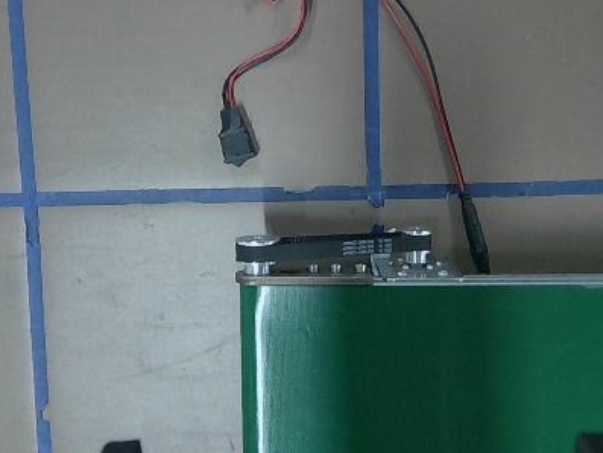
(1) What's the depth of the spot at (416, 193) in this frame? Report lengths in mm. Tell me briefly.
Solution: The estimated depth of the spot at (416, 193) from the camera is 480 mm.
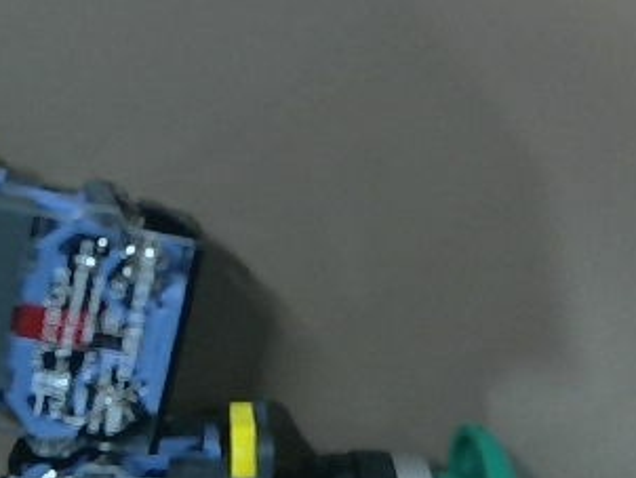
(2) What's the depth of the spot at (436, 173) in this frame? Report lengths in mm. Tell me briefly.
Solution: The estimated depth of the spot at (436, 173) from the camera is 170 mm.
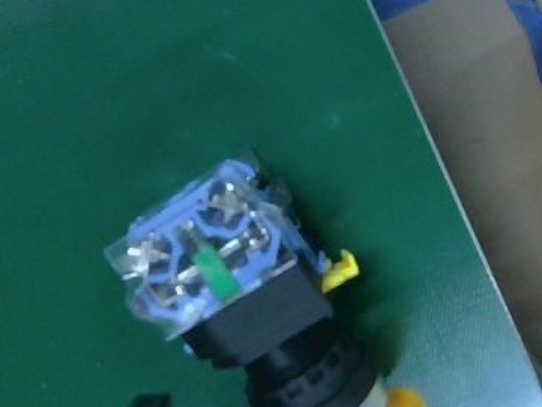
(3) What's the depth of the spot at (287, 87) in this frame? Report lengths in mm. Tell me briefly.
Solution: The estimated depth of the spot at (287, 87) from the camera is 158 mm.
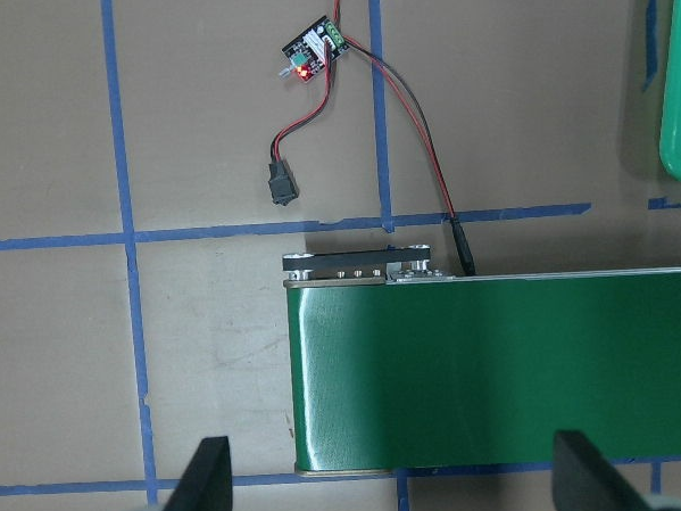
(4) What's the depth of the spot at (156, 427) in this frame? Report lengths in mm. Tell me briefly.
Solution: The estimated depth of the spot at (156, 427) from the camera is 502 mm.
